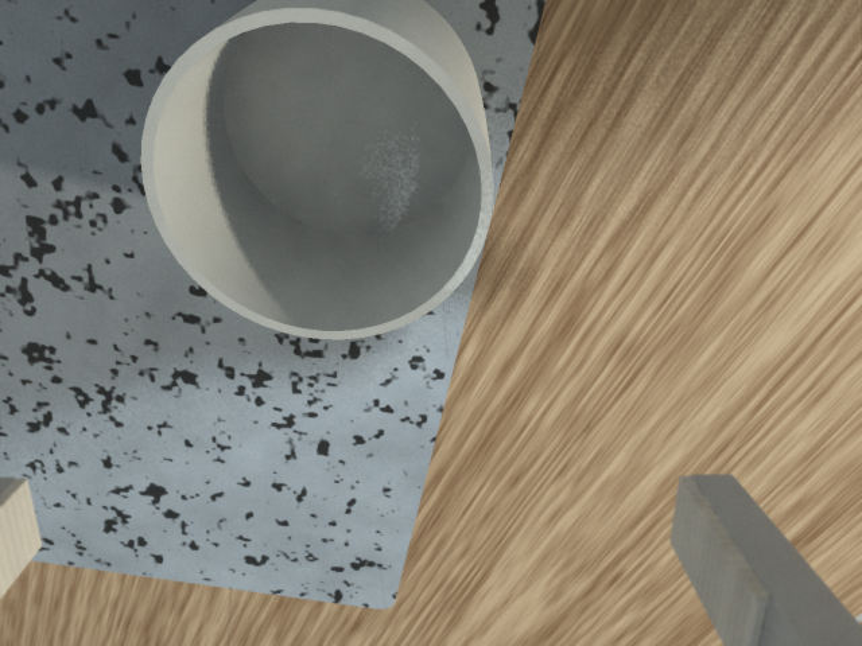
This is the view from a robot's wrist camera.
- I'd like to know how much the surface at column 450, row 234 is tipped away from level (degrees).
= 89
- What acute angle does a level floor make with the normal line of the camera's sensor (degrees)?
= 56
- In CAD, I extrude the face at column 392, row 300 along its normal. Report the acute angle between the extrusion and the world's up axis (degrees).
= 90
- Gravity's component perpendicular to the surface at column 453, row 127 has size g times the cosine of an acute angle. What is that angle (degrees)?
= 0
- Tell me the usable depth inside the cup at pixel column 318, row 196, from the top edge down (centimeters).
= 5.6
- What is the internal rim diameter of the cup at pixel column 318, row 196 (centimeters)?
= 7.9
